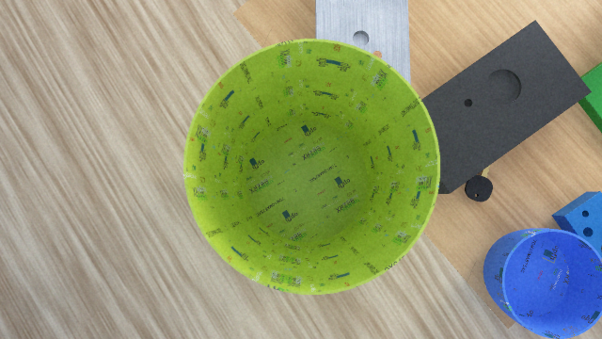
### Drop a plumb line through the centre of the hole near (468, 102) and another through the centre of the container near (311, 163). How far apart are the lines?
approx. 6.7 inches

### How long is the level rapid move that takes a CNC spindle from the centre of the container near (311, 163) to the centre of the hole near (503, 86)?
approx. 8.3 inches

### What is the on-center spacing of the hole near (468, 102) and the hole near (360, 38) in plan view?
approx. 4.9 inches

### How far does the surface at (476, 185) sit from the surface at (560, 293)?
approx. 5.5 inches

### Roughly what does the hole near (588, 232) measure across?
approx. 0.4 inches

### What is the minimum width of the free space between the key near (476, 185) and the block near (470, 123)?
approx. 0.2 inches

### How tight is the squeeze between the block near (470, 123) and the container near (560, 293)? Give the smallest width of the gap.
approx. 2.9 inches

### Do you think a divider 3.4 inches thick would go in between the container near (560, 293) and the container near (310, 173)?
yes

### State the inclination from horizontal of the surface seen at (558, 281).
approx. 0°

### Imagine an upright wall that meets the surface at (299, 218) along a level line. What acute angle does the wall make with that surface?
approx. 90°

